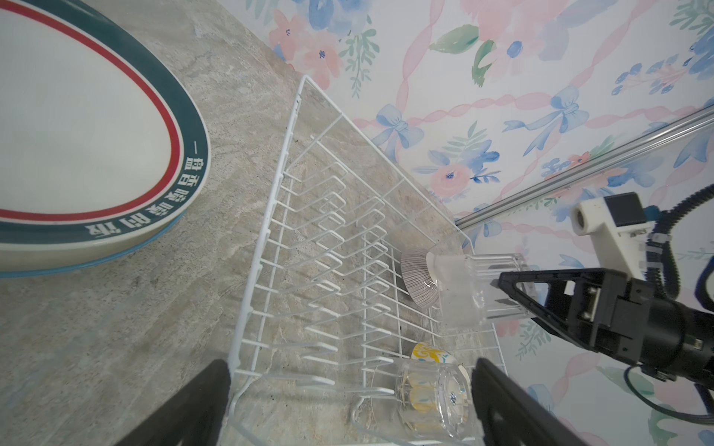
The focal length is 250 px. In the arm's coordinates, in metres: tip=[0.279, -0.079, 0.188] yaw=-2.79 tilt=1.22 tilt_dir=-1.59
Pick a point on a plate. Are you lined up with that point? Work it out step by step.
Plate: at (105, 146)
Spot straight below the gripper: (189, 395)
Offset right in the picture: about -0.119 m
Offset up in the picture: about 0.149 m
Picture right, in the arm's axes = (cos(yaw), sin(yaw)) = (cos(-2.79), sin(-2.79)) = (-0.939, -0.344)
Picture up, in the arm's axes = (-sin(yaw), cos(yaw)) = (0.344, -0.939)
Move = offset right * picture right + offset up * picture up = -0.119 * (-0.939, -0.344) + 0.149 * (0.344, -0.939) = (0.163, -0.099) m
New position = tip + move = (0.279, -0.079) + (0.163, -0.099) = (0.442, -0.178) m
Distance to move = sqrt(0.163^2 + (-0.099)^2) = 0.191 m
Lined up (within 0.02 m)? 0.191 >= 0.02, so no
